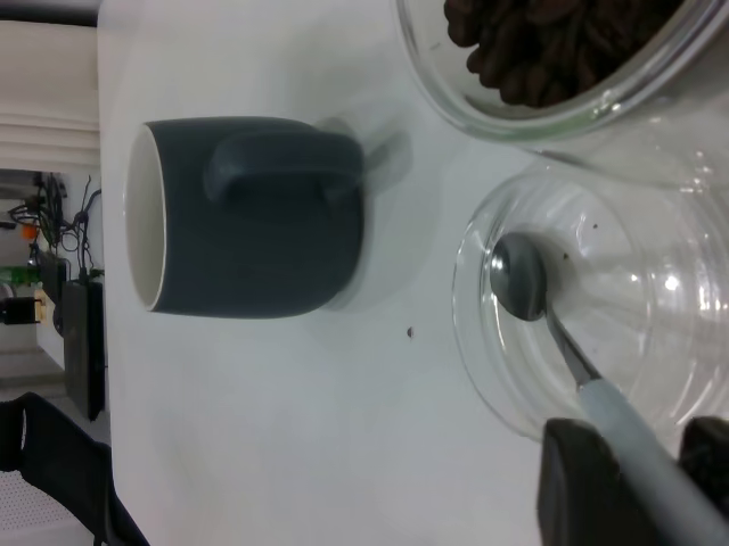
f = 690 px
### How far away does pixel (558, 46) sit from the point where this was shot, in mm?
114 millimetres

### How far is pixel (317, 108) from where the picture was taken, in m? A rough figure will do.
0.34 metres

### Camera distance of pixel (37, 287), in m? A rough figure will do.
2.21 metres

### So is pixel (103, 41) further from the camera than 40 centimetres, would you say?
yes

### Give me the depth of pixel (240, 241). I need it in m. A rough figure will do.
0.27 metres

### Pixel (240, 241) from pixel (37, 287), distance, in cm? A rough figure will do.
216 centimetres

